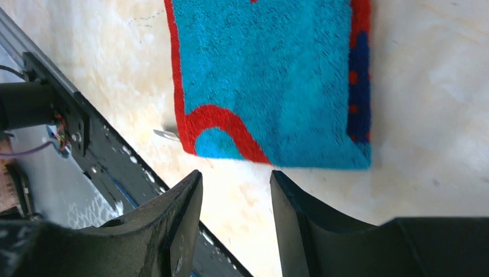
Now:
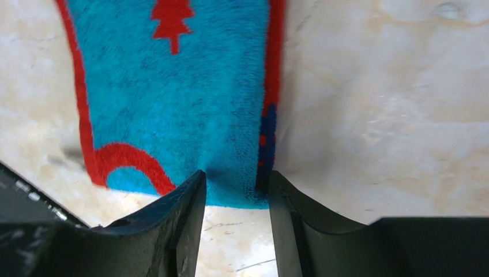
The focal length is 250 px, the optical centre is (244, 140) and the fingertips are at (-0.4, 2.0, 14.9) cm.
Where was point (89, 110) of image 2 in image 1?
[182, 78]
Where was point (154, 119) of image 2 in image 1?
[237, 74]
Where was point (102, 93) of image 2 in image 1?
[192, 60]
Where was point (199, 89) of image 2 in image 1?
[280, 30]
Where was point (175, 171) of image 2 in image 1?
[256, 126]
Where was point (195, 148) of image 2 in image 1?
[276, 100]
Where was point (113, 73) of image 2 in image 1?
[201, 38]
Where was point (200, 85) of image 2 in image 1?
[280, 26]
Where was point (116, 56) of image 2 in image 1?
[204, 21]
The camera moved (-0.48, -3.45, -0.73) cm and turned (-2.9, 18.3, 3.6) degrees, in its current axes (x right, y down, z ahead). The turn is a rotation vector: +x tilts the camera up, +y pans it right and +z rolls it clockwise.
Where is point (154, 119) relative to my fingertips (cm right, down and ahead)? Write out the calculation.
In image 1: (237, 74)
Lens distortion: small
Corrected for the turn = (237, 74) rotated by (2.9, -18.3, -3.6) degrees = (148, 59)
Disparity in y = 59 - 119 = -60 px
Pixels from centre = 59 - 140 = -81 px
Depth = (focal length * move down - pixels from centre * move ahead) / disparity = (250 * (-3.45) - (-81) * (-0.73)) / (-60) = (-862.5 - 59.13) / (-60) = -921.63 / (-60) = 15.4 cm
Right of the camera = (x - centre x) * depth / focal length = (154 - 244) * 15.4 / 250 = -5.5 cm
Down from the camera = (y - centre y) * depth / focal length = (119 - 140) * 15.4 / 250 = -1.3 cm
From the fingertips = (right, down, depth) - fingertips = (-5.5, -1.3, 15.4) - (-0.4, 2.0, 14.9) = (-5.1, -3.3, 0.5) cm
Would closing now pinch that exact spot? no
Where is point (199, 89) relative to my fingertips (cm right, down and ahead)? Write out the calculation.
In image 1: (280, 30)
Lens distortion: small
Corrected for the turn = (280, 30) rotated by (2.9, -18.3, -3.6) degrees = (192, 14)
Disparity in y = 14 - 89 = -75 px
Pixels from centre = 14 - 140 = -126 px
Depth = (focal length * move down - pixels from centre * move ahead) / disparity = (250 * (-3.45) - (-126) * (-0.73)) / (-75) = (-862.5 - 91.98) / (-75) = -954.48 / (-75) = 12.7 cm
Right of the camera = (x - centre x) * depth / focal length = (199 - 244) * 12.7 / 250 = -2.3 cm
Down from the camera = (y - centre y) * depth / focal length = (89 - 140) * 12.7 / 250 = -2.6 cm
From the fingertips = (right, down, depth) - fingertips = (-2.3, -2.6, 12.7) - (-0.4, 2.0, 14.9) = (-1.9, -4.6, -2.2) cm
Would closing now pinch that exact spot? no
